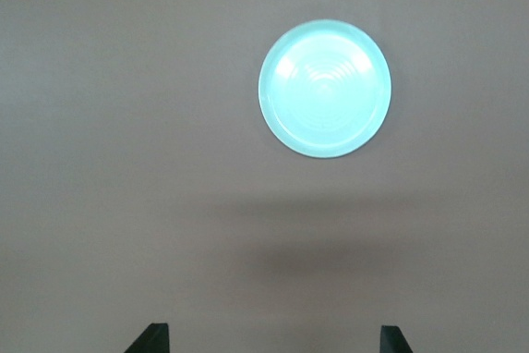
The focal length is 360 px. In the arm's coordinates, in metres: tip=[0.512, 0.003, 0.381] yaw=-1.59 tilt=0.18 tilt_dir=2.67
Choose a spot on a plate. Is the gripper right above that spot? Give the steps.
Plate: at (325, 82)
Spot straight below the gripper: (311, 175)
Error right in the picture ≈ 0.020 m
Error up in the picture ≈ 0.133 m
Picture right, in the arm's axes = (cos(yaw), sin(yaw)) = (cos(-1.59), sin(-1.59)) = (-0.019, -1.000)
Picture up, in the arm's axes = (-sin(yaw), cos(yaw)) = (1.000, -0.019)
Move = error right × picture right + error up × picture up = 0.020 × (-0.019, -1.000) + 0.133 × (1.000, -0.019) = (0.133, -0.023) m
Goal = tip + move = (0.512, 0.003) + (0.133, -0.023) = (0.645, -0.020) m
Distance to move = √(0.133² + (-0.023)²) = 0.135 m
Lined up (within 0.02 m)? 0.135 ≥ 0.02, so no
